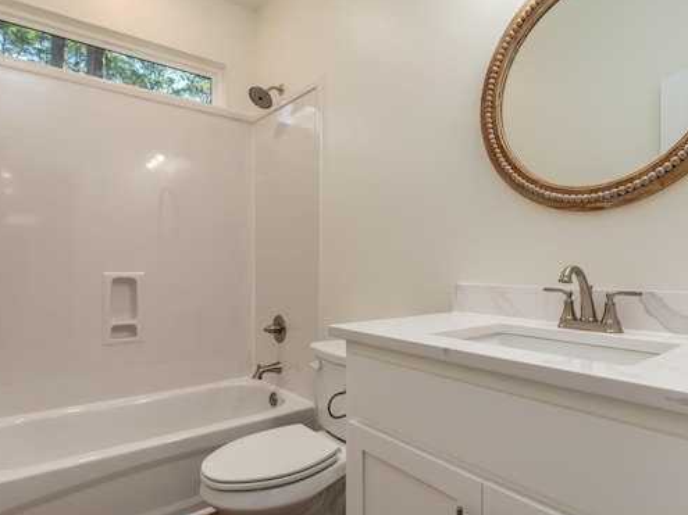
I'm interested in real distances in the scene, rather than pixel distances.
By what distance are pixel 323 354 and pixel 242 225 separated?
135 centimetres

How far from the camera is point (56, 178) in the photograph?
82.9 inches

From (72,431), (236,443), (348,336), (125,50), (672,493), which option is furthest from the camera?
(125,50)

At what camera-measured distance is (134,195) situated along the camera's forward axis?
2303 millimetres

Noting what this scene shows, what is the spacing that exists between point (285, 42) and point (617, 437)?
2.56 meters

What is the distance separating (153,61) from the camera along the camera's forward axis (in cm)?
257

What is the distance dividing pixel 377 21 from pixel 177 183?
142cm

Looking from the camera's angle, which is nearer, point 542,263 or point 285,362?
point 542,263

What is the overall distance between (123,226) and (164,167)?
0.41 m

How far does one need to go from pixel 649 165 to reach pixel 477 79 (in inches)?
24.6

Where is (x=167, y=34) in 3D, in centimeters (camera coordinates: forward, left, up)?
(253, 106, 134)

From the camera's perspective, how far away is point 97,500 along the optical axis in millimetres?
1564

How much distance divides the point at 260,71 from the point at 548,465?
2.79 metres

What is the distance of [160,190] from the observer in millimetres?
2383

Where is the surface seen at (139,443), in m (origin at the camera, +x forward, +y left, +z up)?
(1.68, 0.84, -0.77)

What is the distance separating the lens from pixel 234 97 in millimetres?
2776

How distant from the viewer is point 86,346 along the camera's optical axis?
7.08ft

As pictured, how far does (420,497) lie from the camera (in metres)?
0.85

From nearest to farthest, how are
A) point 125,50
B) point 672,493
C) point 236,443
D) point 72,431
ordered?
point 672,493 → point 236,443 → point 72,431 → point 125,50

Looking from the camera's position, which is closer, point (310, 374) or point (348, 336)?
point (348, 336)

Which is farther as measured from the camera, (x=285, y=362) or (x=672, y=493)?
(x=285, y=362)

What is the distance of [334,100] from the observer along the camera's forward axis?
202 cm

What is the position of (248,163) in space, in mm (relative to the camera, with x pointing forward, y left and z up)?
(2710, 622, 614)
